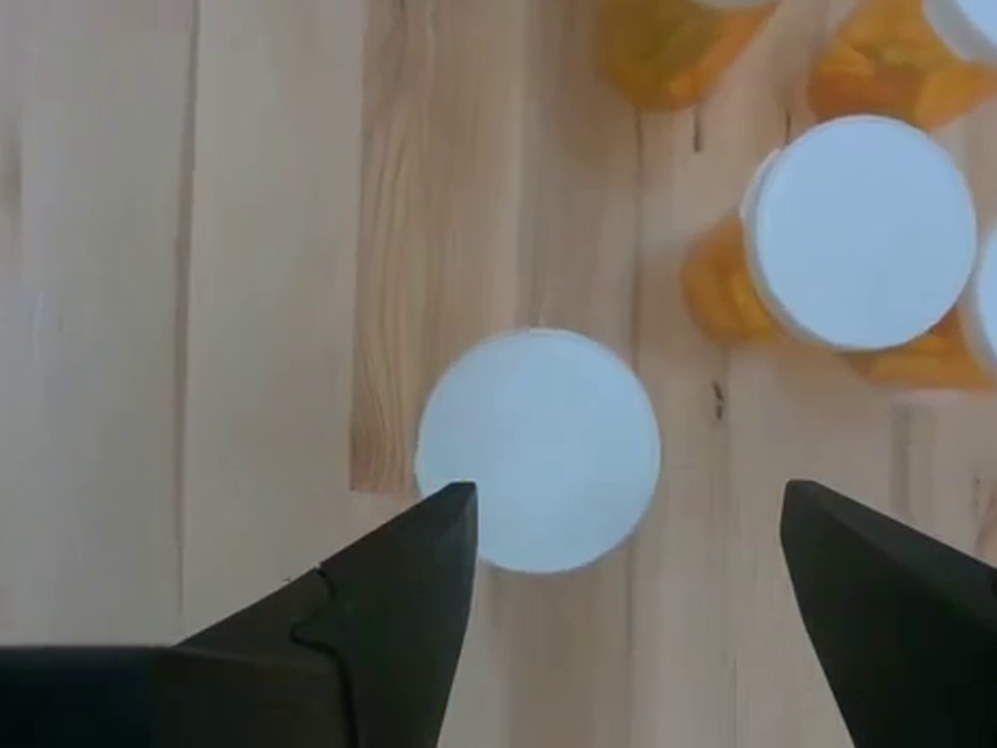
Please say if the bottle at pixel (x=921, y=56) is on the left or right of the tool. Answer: right
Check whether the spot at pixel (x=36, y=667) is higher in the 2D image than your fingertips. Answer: no
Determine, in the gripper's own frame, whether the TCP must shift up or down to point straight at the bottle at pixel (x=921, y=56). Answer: up
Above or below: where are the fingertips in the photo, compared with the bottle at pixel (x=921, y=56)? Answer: below
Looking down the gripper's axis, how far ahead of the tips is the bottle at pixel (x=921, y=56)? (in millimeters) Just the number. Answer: 74
